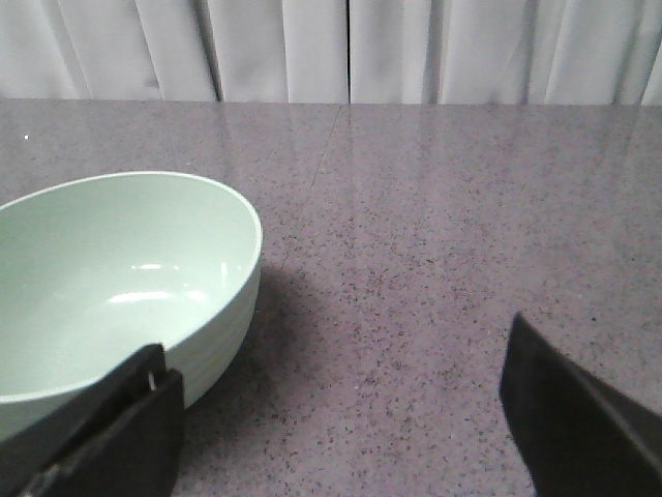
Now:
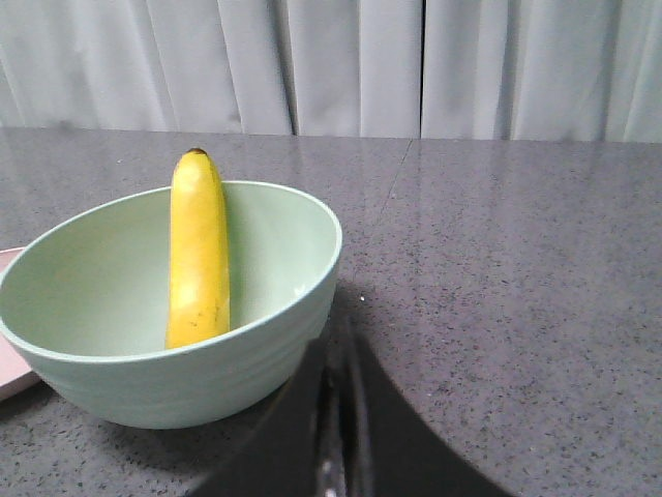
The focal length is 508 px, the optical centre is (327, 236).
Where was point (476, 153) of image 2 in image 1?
[404, 120]
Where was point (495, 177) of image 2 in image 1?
[423, 146]
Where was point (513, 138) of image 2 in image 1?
[440, 101]
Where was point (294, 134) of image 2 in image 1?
[218, 100]
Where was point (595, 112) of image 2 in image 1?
[518, 75]
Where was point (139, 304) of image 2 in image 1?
[51, 312]
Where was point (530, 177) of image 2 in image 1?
[456, 145]
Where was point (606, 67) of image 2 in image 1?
[528, 30]
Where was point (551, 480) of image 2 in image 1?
[469, 467]
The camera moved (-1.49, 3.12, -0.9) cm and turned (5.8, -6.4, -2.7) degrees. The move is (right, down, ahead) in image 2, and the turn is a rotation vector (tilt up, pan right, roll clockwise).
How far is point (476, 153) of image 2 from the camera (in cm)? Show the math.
In image 1: (404, 120)
Lens distortion: small
With the camera's turn undone = (404, 120) rotated by (-5.8, 6.4, 2.7) degrees = (466, 176)
Parallax in y = 176 - 153 = 23 px
Pixels from centre = 176 - 236 = -60 px
Depth = (focal length · move down - pixels from centre · move ahead) / parallax = (508 · 3.12 - (-60) · (-0.9)) / 23 = (1584.96 - 54) / 23 = 1530.96 / 23 = 66.6 cm
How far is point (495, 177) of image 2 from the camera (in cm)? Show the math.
In image 1: (423, 146)
Lens distortion: small
With the camera's turn undone = (423, 146) rotated by (-5.8, 6.4, 2.7) degrees = (485, 203)
Parallax in y = 203 - 177 = 26 px
Pixels from centre = 203 - 236 = -33 px
Depth = (focal length · move down - pixels from centre · move ahead) / parallax = (508 · 3.12 - (-33) · (-0.9)) / 26 = (1584.96 - 29.7) / 26 = 1555.26 / 26 = 59.8 cm
